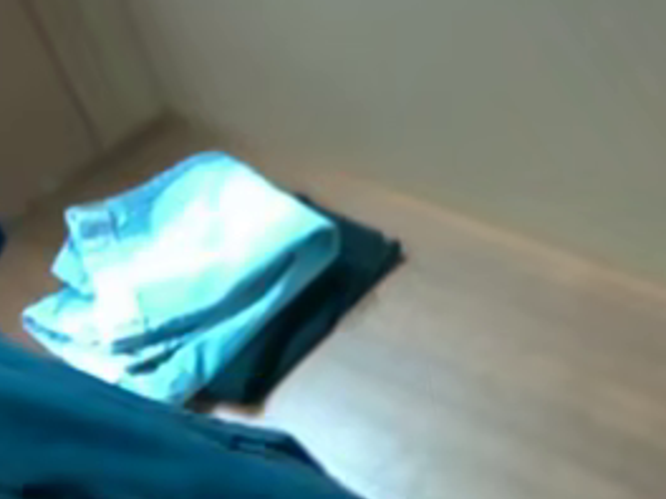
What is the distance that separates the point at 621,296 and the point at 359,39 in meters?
0.373

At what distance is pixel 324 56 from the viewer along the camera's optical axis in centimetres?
91.5

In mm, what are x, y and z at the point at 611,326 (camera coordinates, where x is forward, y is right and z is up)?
(761, 271, -74)

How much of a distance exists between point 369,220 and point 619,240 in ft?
0.964

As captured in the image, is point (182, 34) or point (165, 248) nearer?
point (165, 248)

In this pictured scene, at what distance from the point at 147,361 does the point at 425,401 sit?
255 millimetres

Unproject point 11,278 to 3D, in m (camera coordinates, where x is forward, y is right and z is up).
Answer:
(1.012, -0.353, -0.035)

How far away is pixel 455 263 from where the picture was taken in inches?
34.32

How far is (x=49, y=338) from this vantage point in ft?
2.816

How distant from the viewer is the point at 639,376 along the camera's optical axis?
709 millimetres

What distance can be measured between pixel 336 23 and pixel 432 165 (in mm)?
177

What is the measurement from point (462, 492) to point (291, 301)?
0.270 m

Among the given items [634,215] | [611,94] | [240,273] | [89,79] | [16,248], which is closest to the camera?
[611,94]

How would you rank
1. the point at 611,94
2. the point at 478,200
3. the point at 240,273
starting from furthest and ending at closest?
the point at 478,200 → the point at 240,273 → the point at 611,94

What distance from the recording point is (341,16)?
2.799 ft

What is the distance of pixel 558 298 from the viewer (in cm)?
80.2

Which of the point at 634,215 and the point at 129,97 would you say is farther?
the point at 129,97

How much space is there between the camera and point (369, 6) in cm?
81.9

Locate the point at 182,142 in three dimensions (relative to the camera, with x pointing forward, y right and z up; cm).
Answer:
(116.1, -19.0, 14.1)

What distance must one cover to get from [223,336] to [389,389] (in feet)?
0.539

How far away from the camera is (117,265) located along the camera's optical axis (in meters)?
0.876

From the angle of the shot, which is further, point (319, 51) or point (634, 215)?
point (319, 51)

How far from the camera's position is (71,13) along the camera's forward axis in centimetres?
109.2
